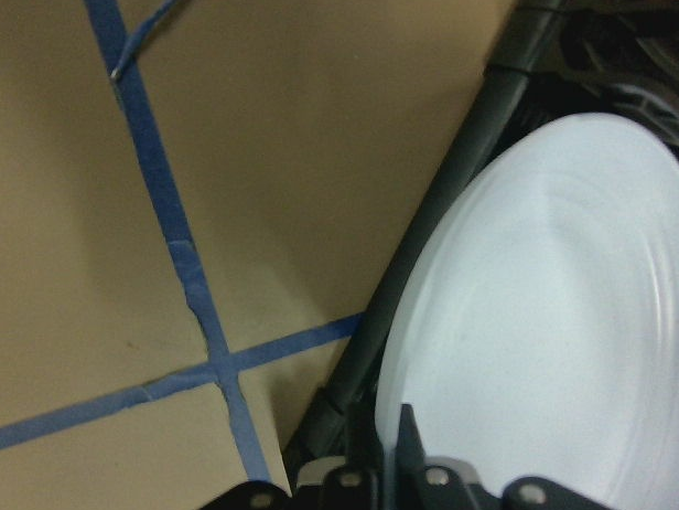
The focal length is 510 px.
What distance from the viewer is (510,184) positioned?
17.8cm

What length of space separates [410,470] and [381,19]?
166 millimetres

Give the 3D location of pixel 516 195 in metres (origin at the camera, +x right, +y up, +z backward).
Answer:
(0.064, 0.021, -0.184)

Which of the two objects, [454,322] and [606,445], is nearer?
[454,322]

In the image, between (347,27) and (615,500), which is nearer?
(347,27)

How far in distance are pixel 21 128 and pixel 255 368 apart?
0.125 metres

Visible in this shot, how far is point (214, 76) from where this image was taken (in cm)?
18.6

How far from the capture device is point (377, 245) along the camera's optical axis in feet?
0.732

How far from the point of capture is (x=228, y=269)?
0.680ft

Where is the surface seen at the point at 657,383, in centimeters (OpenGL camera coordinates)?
(14.4, -5.8, -23.1)

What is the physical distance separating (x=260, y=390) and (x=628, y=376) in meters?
0.166

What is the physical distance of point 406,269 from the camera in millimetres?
219

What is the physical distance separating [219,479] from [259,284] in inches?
3.63

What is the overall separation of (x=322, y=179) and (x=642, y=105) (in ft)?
0.459

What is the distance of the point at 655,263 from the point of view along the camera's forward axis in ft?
0.731

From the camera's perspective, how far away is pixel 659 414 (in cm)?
22.9

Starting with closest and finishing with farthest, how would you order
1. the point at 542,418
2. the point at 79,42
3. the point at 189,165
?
the point at 79,42 → the point at 189,165 → the point at 542,418

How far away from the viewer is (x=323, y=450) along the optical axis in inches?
8.77

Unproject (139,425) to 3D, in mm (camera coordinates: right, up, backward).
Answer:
(-83, -70, -211)

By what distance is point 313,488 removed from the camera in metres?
0.118

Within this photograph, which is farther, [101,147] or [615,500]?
[615,500]

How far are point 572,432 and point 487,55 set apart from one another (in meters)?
0.166

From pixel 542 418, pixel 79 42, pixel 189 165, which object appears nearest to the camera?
pixel 79 42
